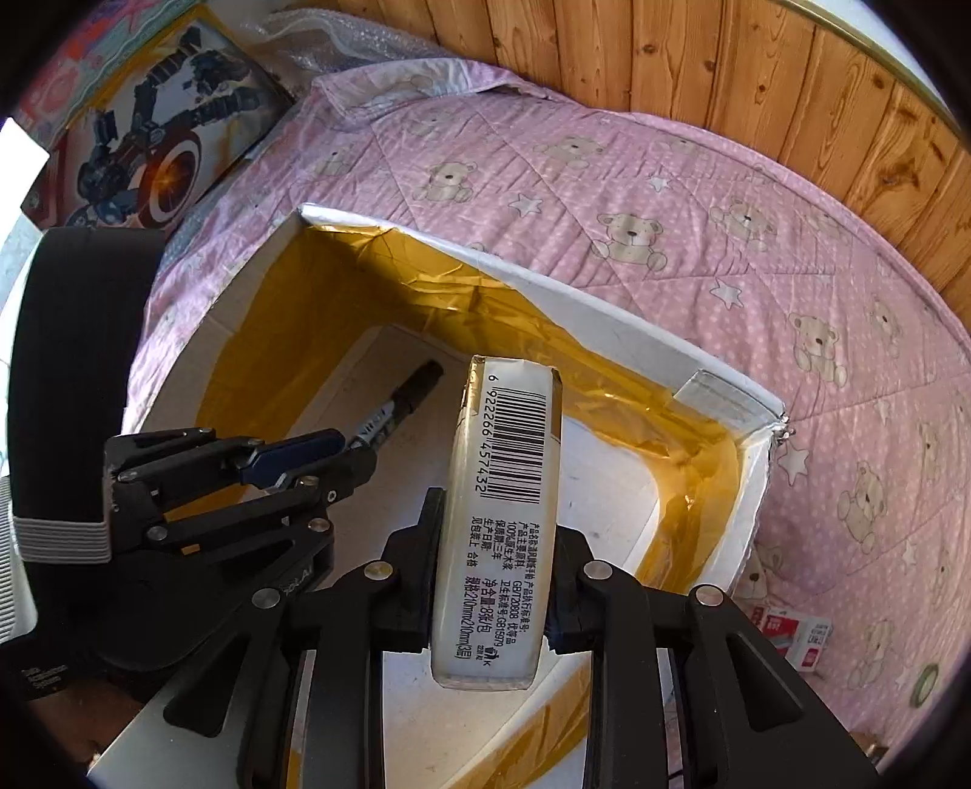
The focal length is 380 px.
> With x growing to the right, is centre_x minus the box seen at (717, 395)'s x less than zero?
Yes
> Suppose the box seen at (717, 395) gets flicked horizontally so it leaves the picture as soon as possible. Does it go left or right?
Right
